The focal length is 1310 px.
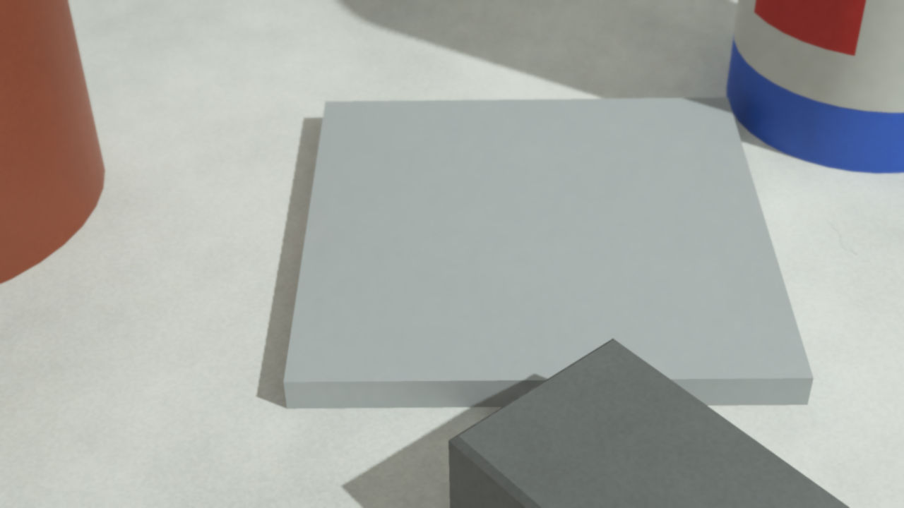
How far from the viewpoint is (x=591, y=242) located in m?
0.24

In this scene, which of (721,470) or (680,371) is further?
(680,371)

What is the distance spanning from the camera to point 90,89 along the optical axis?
302 mm

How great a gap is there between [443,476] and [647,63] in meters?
0.14

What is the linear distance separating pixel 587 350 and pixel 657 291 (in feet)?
0.07

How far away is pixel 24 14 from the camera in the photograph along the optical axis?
22.9 centimetres

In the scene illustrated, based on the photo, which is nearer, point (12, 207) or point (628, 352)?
point (628, 352)

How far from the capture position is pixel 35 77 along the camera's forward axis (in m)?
0.24

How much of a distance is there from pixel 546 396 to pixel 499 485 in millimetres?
18

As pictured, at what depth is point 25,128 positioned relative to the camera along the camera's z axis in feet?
0.78

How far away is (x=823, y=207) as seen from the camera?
262mm

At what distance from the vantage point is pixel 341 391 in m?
0.22

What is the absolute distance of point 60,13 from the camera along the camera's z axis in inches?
9.57

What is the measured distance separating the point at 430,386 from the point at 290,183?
7.2 centimetres

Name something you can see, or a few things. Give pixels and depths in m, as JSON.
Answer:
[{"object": "tile", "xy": [535, 254], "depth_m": 0.242}]

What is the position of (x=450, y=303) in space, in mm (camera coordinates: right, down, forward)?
(0, 9, 231)

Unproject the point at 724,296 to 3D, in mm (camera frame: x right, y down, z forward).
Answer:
(48, 8, 232)

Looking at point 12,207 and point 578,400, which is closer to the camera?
point 578,400
